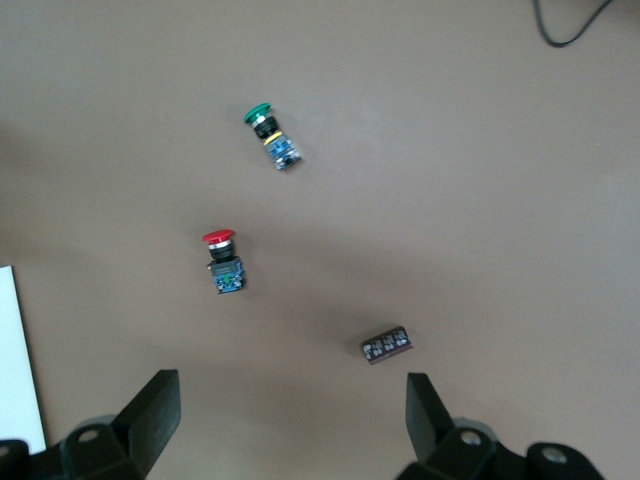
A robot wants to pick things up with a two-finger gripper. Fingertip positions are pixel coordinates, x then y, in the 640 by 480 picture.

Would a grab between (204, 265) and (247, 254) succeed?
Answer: Yes

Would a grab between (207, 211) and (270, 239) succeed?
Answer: No

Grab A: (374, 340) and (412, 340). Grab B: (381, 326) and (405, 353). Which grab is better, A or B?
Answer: B

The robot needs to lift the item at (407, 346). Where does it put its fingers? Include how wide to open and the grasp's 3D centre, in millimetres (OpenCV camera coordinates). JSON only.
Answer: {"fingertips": [[379, 327], [393, 358]], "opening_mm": 49, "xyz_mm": [87, 138, 522]}

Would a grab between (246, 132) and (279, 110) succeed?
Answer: Yes

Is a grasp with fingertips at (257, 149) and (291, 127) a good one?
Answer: Yes

